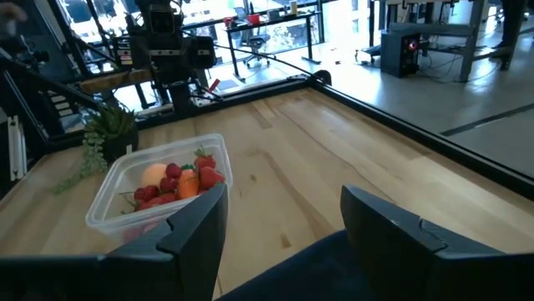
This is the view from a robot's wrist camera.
Seen from the gripper's frame, the fingertips reach the tupperware at pixel x=154, y=196 by moving 0.174 m left, 0.151 m down and 0.253 m forward.
